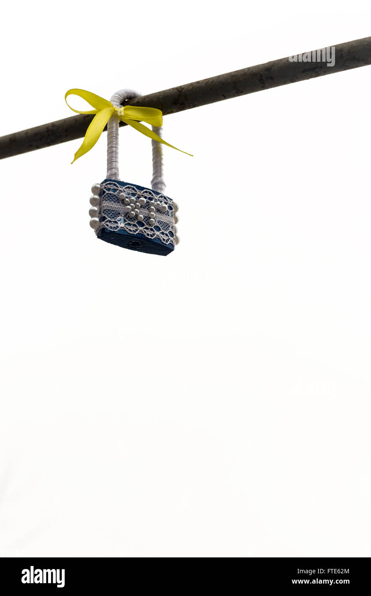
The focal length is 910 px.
- the padlock @ (134, 201) width (millimetres): 53
- the padlock shackle @ (114, 145) width (millimetres): 42
- the white lace trim @ (133, 224) observed depth (millimetres): 600
- the white lace trim @ (133, 224) tip-to-tip length (millimetres): 53
- real length of the yellow ribbon bow @ (121, 114) (millimetres): 92
- longer object the padlock @ (134, 201) vs the padlock shackle @ (114, 145): padlock
